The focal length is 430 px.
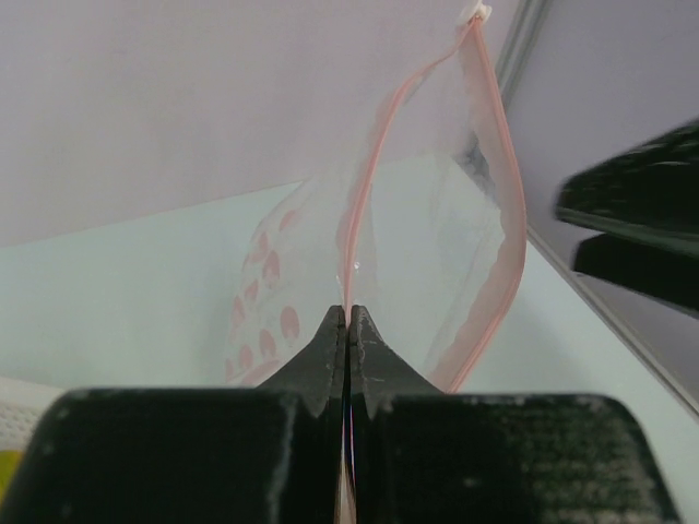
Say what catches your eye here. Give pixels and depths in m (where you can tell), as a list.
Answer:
- zip-top bag (437, 241): 0.587 m
- zipper (359, 209)

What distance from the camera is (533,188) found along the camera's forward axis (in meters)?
0.690

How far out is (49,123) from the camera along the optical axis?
46.2cm

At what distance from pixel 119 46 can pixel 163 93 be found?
0.062 m

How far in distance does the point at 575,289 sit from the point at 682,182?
55.9 cm

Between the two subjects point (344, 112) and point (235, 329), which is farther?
point (344, 112)

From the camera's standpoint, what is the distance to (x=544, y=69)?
61.8 cm

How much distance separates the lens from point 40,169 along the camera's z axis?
49.2 centimetres

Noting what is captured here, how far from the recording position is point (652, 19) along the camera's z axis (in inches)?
18.96

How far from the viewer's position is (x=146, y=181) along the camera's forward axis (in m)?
0.556

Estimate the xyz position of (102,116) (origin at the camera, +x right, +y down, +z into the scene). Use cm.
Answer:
(-27.9, -15.8, 47.8)

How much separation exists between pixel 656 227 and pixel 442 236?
1.625 ft

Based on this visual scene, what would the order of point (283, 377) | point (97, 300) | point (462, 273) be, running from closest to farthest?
point (283, 377)
point (97, 300)
point (462, 273)

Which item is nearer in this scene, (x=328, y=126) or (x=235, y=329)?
(x=235, y=329)

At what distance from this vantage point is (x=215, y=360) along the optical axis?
18.00 inches

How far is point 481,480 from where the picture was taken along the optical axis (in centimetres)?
3.0

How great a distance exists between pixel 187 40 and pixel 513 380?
516 mm

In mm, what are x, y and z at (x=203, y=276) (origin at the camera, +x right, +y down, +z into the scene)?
(-181, 23, 526)
